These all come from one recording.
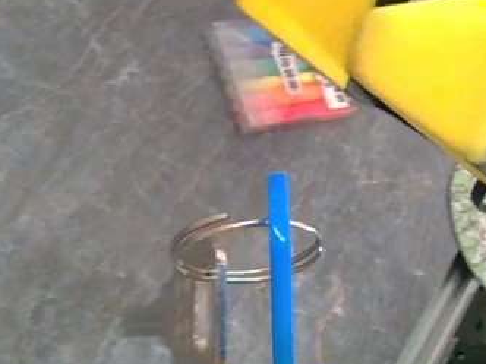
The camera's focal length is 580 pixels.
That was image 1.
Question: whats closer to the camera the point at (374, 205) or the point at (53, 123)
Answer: The point at (53, 123).

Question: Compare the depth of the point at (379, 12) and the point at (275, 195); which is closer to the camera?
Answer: The point at (275, 195).

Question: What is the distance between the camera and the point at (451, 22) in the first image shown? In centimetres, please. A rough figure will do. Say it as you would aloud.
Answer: Twelve centimetres.

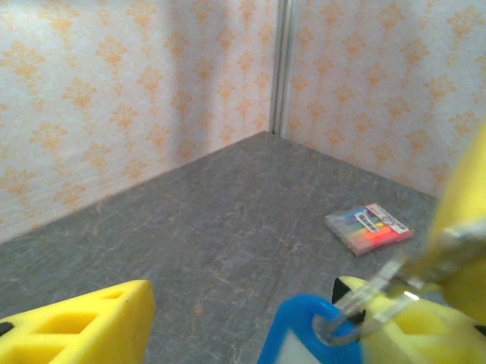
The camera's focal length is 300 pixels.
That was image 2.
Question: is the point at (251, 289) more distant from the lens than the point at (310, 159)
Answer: No.

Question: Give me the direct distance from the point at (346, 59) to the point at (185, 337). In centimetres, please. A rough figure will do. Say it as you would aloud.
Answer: Seventy-two centimetres.

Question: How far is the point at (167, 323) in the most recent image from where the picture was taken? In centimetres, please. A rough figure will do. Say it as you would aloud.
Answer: Forty centimetres.

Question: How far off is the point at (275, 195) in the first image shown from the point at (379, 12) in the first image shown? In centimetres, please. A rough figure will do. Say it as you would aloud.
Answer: Seven centimetres.

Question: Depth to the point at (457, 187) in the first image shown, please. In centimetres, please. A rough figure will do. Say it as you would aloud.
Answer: Sixty-three centimetres.

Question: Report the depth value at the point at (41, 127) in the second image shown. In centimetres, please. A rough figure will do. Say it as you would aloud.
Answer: Fifty-one centimetres.

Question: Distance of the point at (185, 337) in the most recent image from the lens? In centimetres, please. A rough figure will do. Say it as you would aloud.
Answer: Thirty-nine centimetres.

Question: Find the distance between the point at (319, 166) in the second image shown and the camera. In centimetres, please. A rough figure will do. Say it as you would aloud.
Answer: Seventy-eight centimetres.

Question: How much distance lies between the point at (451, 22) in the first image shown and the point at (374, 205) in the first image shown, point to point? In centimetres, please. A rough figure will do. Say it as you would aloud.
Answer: Forty-four centimetres.

